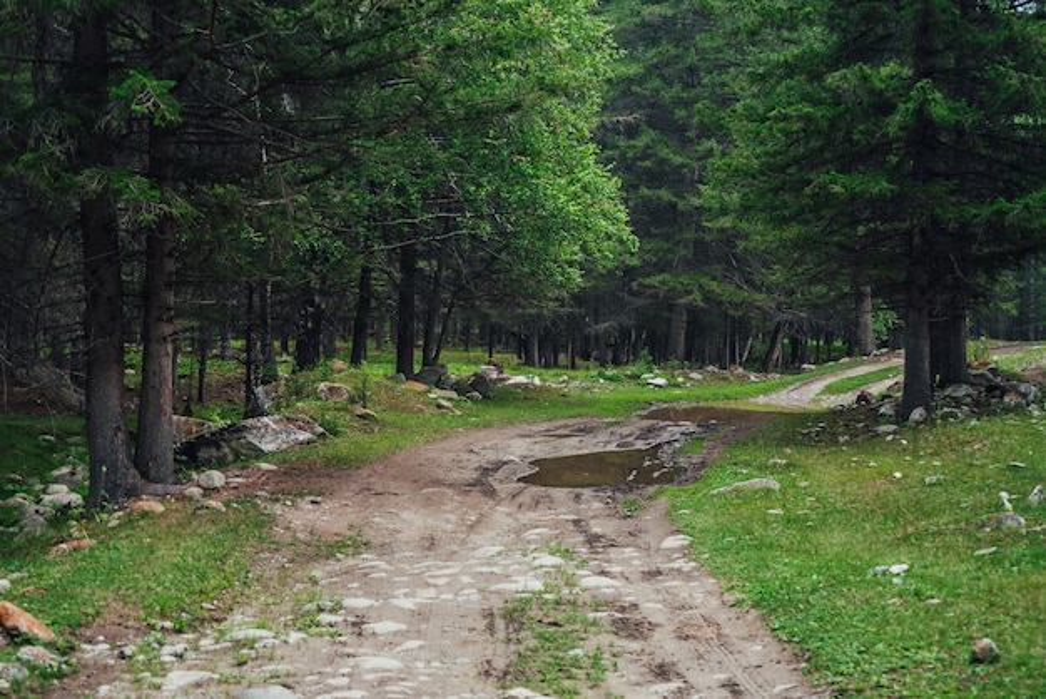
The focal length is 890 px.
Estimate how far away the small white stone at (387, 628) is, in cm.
726.2
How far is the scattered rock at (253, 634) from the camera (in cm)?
705.9
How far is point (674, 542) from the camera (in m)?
10.320
